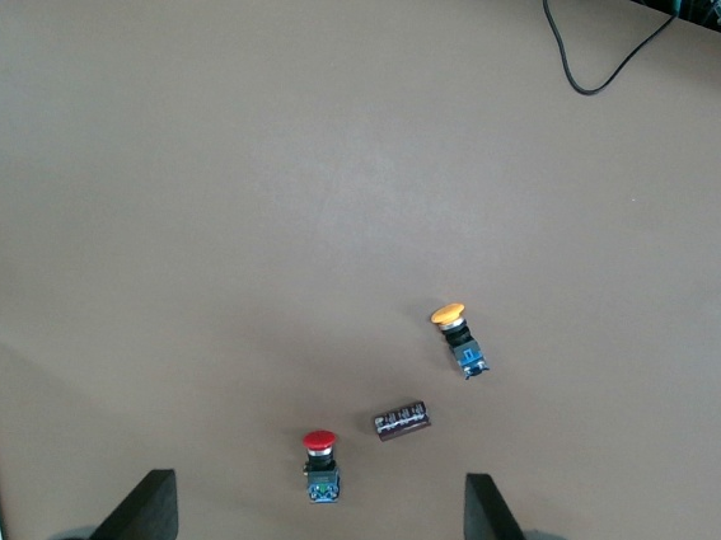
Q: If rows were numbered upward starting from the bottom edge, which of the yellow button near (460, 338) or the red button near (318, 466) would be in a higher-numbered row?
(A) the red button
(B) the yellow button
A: B
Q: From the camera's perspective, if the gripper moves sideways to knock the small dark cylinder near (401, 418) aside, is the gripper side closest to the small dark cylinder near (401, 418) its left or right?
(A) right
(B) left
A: A
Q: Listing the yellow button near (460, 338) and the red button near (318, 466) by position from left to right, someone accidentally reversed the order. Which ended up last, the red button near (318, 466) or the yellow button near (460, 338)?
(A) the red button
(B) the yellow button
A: A
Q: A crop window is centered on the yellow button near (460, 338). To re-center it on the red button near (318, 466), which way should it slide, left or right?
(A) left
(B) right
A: A
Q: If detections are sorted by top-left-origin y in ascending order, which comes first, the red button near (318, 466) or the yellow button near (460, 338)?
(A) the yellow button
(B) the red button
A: A
